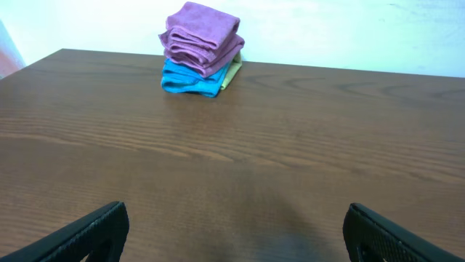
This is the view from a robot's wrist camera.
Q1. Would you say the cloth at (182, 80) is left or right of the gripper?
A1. left

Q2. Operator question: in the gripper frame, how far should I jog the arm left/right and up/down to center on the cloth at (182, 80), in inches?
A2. 4.0 left / 1.6 down

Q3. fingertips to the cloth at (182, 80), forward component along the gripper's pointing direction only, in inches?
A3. 14.9

